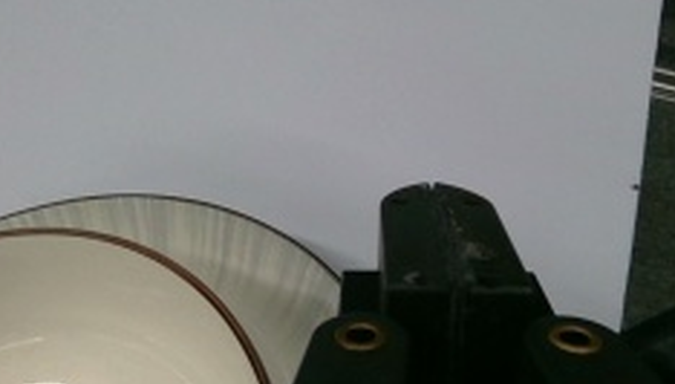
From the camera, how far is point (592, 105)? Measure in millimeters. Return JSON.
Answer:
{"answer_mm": 252}
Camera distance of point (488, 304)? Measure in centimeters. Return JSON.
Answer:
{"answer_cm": 7.8}
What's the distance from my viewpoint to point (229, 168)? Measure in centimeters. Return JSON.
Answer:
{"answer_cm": 24.1}
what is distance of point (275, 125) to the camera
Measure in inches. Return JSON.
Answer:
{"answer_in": 9.9}
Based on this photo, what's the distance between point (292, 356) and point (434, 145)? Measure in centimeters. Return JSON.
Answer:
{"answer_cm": 10.4}
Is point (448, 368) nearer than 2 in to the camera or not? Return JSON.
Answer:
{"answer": false}
